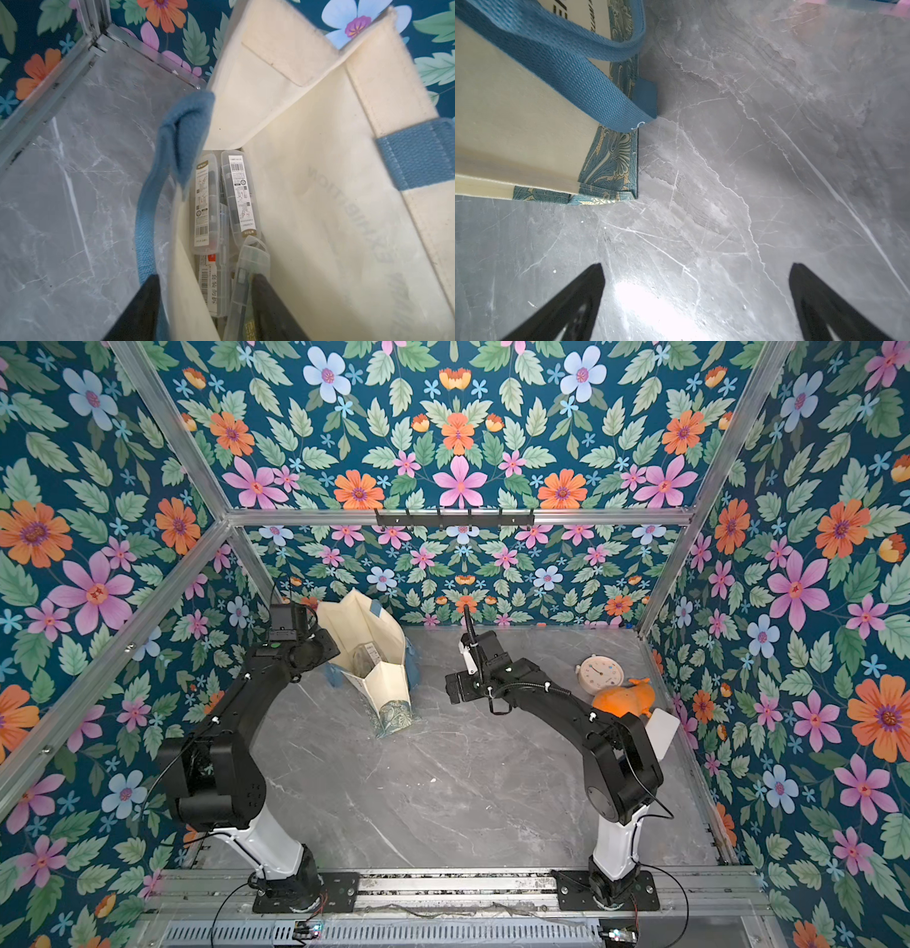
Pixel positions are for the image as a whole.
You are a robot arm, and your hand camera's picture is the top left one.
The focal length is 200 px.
Prompt: Depth order question: does the surface at <414, 24> come after the surface at <297, 62> going away from the camera?
Response: Yes.

Prompt: Which is nearer to the camera, would you say: the surface at <428, 106> or the surface at <272, 15>?
Response: That's the surface at <272, 15>.

Prompt: How far is it from the surface at <428, 106> over to the surface at <335, 113>? Report lengths in centimeters.
Response: Around 5.0 centimeters.

